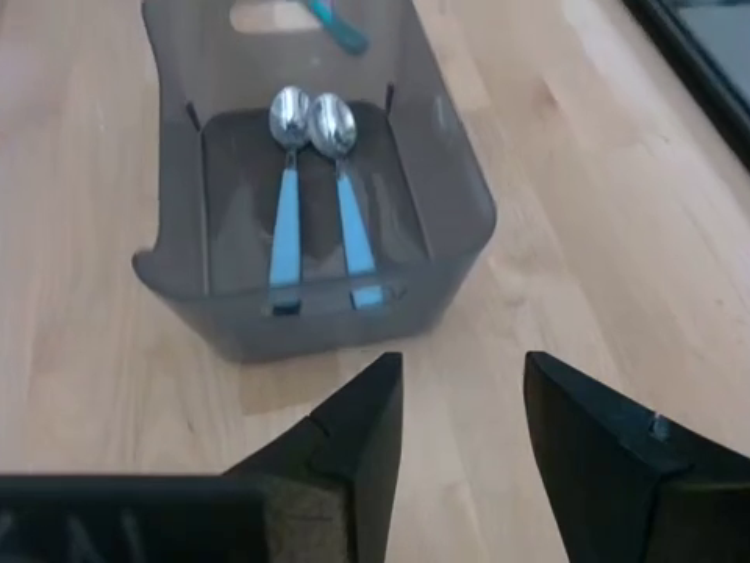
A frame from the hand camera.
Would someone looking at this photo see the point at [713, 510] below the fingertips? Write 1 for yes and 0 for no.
1

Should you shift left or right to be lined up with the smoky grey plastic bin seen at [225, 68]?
left

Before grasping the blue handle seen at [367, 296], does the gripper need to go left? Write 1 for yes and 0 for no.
1

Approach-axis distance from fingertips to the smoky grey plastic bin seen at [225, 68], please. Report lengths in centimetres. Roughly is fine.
23 centimetres

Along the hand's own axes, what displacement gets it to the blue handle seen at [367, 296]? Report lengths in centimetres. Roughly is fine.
left by 3 centimetres, down by 2 centimetres and forward by 9 centimetres

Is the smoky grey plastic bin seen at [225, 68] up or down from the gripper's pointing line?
up

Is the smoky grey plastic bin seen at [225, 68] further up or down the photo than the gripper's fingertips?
up

